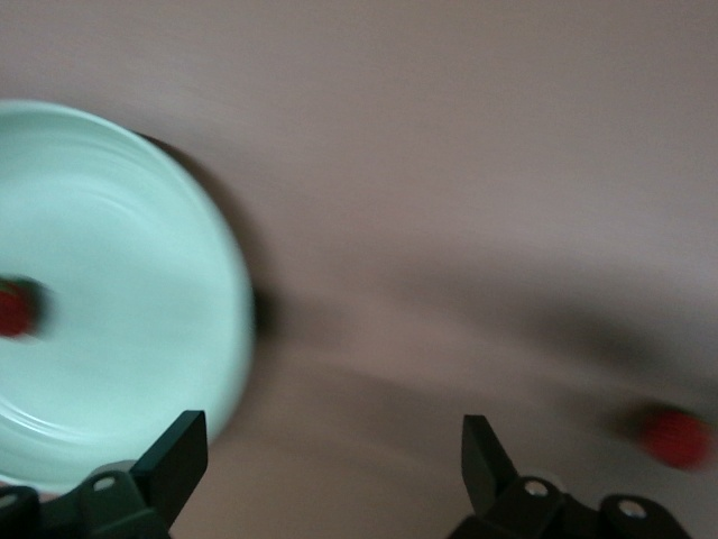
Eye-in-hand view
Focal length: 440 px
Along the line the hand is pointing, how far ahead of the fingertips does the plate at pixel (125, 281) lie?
7.1 cm.
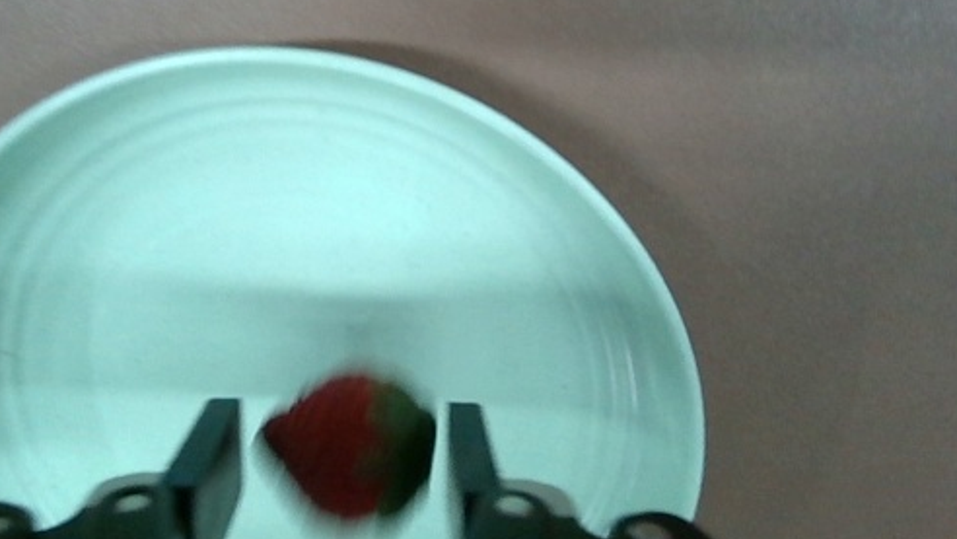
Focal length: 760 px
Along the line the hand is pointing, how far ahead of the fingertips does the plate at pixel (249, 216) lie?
2.8 cm.
